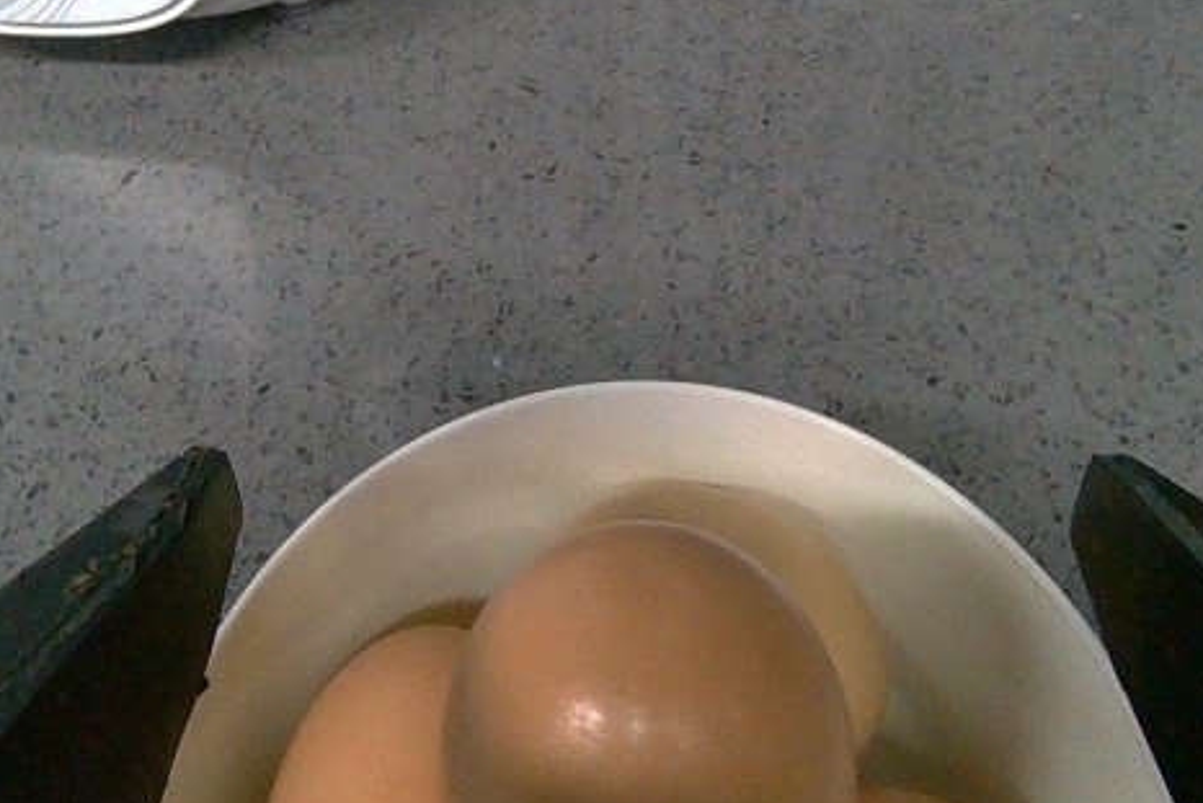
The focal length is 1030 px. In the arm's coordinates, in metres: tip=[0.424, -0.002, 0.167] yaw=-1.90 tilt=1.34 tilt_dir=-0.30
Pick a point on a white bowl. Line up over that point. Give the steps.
White bowl: at (1010, 721)
Going straight down, the gripper lands at: (640, 506)
Offset right in the image ≈ 0.044 m
Offset up in the image ≈ -0.004 m
Image right, in the arm's axes = (cos(yaw), sin(yaw)) = (cos(-1.90), sin(-1.90)) = (-0.323, -0.946)
Image up, in the arm's axes = (-sin(yaw), cos(yaw)) = (0.946, -0.323)
Move = offset right × image right + offset up × image up = 0.044 × (-0.323, -0.946) + (-0.004) × (0.946, -0.323) = (-0.018, -0.040) m
Target = tip + move = (0.424, -0.002) + (-0.018, -0.040) = (0.406, -0.042) m
Length of the move = √((-0.018)² + (-0.040)²) = 0.044 m
Lined up before the move (within 0.02 m)? 0.044 ≥ 0.02, so no
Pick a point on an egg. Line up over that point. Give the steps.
Egg: at (649, 708)
Going straight down, the gripper lands at: (640, 506)
Offset right in the image ≈ 0.000 m
Offset up in the image ≈ -0.020 m
Image right, in the arm's axes = (cos(yaw), sin(yaw)) = (cos(-1.90), sin(-1.90)) = (-0.323, -0.946)
Image up, in the arm's axes = (-sin(yaw), cos(yaw)) = (0.946, -0.323)
Move = offset right × image right + offset up × image up = 0.000 × (-0.323, -0.946) + (-0.020) × (0.946, -0.323) = (-0.019, 0.006) m
Target = tip + move = (0.424, -0.002) + (-0.019, 0.006) = (0.405, 0.004) m
Length of the move = √((-0.019)² + 0.006²) = 0.01992 m
Lined up before the move (within 0.02 m)? 0.01992 < 0.02, so yes
